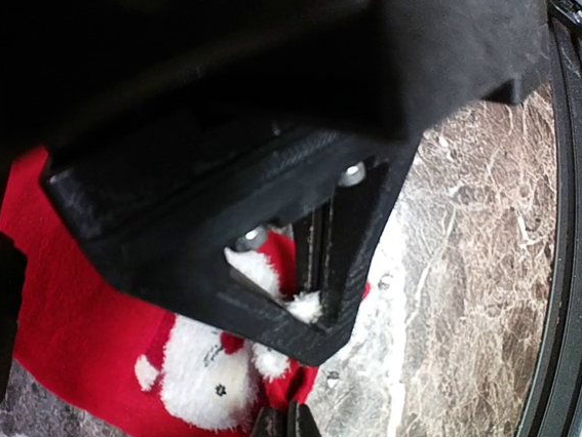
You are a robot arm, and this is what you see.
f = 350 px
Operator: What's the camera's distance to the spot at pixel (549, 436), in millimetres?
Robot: Somewhere near 121 mm.
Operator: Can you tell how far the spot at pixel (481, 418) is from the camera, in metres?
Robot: Estimated at 0.12 m.
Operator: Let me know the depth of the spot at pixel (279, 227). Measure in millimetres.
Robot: Approximately 53 mm.
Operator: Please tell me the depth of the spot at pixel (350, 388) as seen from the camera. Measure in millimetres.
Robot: 114 mm or so.
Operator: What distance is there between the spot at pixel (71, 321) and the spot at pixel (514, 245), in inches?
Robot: I'd say 7 in.
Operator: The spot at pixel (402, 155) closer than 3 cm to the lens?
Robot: No
